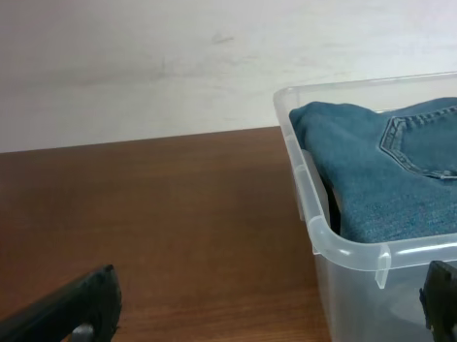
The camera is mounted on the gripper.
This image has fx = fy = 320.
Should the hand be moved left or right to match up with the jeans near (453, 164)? For the jeans, it's right.
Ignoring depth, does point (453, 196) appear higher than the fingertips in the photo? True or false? True.
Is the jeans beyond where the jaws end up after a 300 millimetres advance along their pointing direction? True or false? False.
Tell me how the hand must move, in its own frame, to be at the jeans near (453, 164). It's 143 millimetres to the right, 34 millimetres down and 155 millimetres forward.
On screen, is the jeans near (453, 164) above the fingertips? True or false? True.
